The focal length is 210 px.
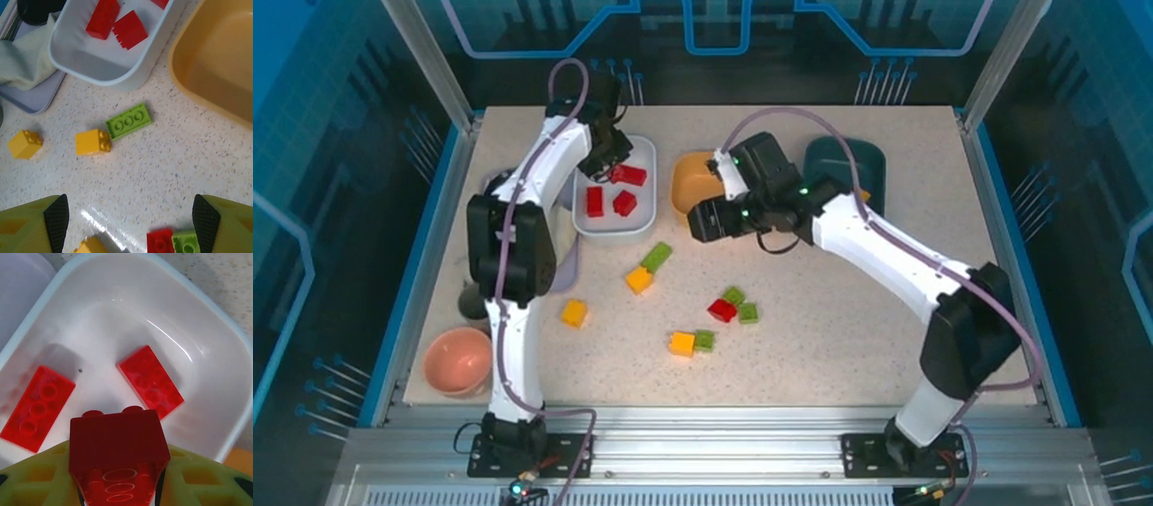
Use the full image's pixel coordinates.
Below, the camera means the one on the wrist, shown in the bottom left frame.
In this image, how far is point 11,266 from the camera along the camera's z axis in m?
0.161

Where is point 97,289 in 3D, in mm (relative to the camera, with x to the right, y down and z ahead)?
(-24, -73, 165)

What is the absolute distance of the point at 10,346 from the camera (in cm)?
11.0

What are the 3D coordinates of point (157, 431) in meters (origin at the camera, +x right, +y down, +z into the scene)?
(0.010, 0.018, 0.070)

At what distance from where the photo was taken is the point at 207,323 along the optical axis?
0.159 metres

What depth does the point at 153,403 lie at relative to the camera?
0.597 ft

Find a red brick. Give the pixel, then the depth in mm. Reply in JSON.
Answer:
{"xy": [117, 445], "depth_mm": 66}

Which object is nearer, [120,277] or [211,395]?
[120,277]

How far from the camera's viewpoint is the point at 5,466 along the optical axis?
0.174 m

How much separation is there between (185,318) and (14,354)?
0.424 ft

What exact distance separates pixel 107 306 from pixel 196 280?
0.315ft

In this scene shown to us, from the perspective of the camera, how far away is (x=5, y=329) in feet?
0.538

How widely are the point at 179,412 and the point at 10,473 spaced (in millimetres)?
170

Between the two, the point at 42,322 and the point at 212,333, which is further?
the point at 212,333

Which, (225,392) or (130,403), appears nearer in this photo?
(225,392)

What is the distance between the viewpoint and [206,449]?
16.5cm

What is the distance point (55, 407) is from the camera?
159 millimetres

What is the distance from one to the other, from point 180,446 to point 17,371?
15.2cm
